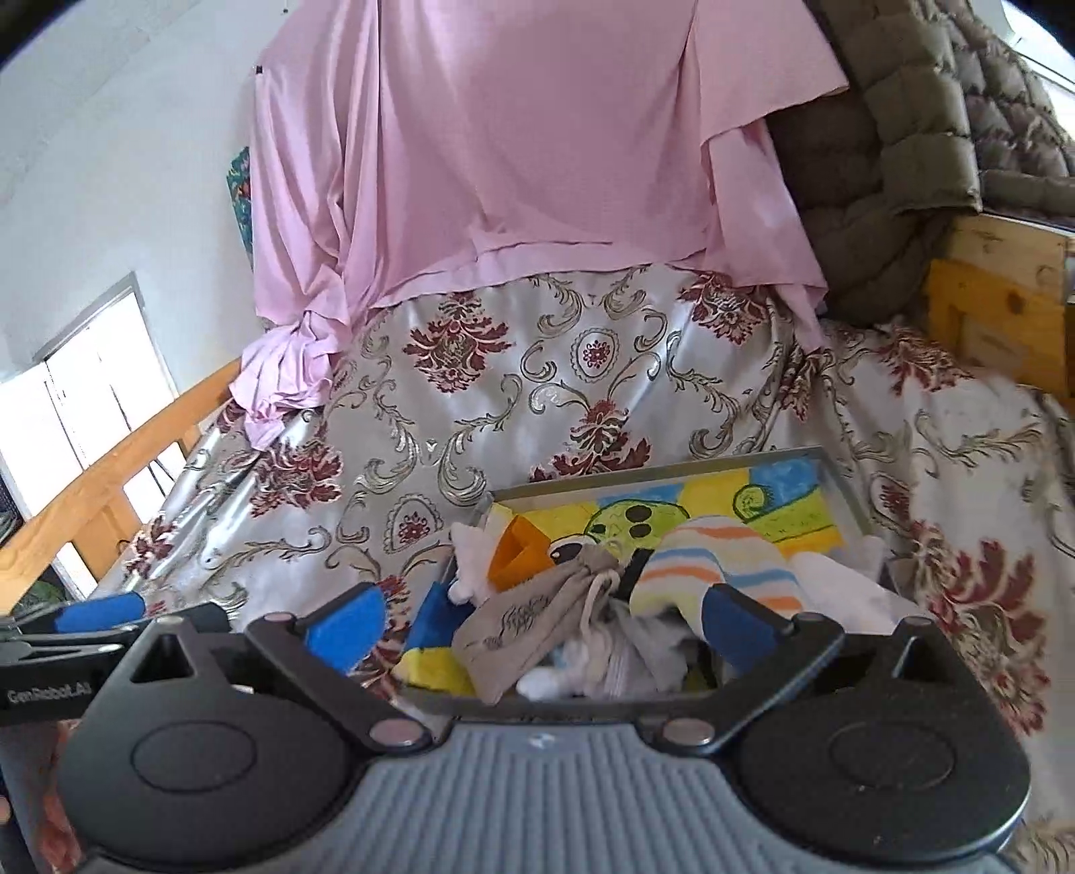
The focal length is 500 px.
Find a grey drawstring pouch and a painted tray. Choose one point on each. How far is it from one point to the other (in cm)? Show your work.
Grey drawstring pouch: at (531, 622), depth ≈ 32.6 cm
Painted tray: at (848, 495), depth ≈ 37.7 cm
Offset in the image plane ≈ 28.6 cm
Depth offset = 37.7 − 32.6 = 5.1 cm
Straight-line distance = √(offset in the image plane² + depth offset²) = √(28.6² + 5.1²) = 29.1 cm
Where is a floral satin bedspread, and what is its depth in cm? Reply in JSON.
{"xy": [471, 417], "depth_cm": 58.7}
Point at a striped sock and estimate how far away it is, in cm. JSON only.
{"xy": [713, 559], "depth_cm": 29.2}
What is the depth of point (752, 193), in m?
0.57
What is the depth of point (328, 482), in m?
0.57
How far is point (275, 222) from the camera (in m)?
0.92
